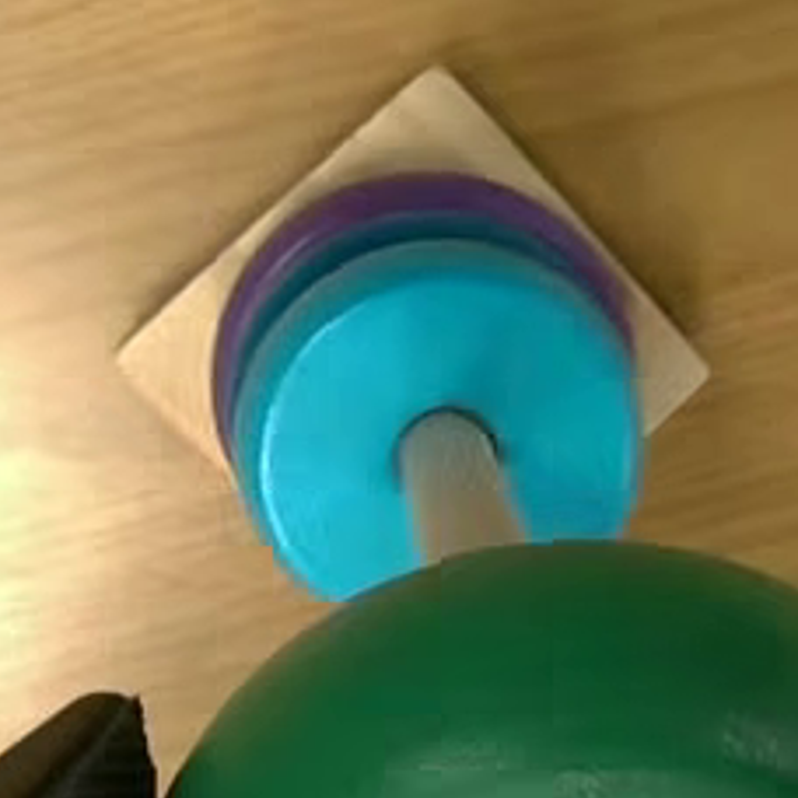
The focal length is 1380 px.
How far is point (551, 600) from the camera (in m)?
0.081
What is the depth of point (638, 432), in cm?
22.2
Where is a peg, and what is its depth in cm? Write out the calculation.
Position in the image: (460, 484)
Opposite edges: (406, 494), (502, 472)
Size in the image = √((502 - 406)² + (494 - 472)²) = 98 px
True size ≈ 1.3 cm
Distance from the camera = focal length × true size / size in the image = 1380 × 1.3 / 98 = 18.3 cm
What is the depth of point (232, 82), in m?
0.268
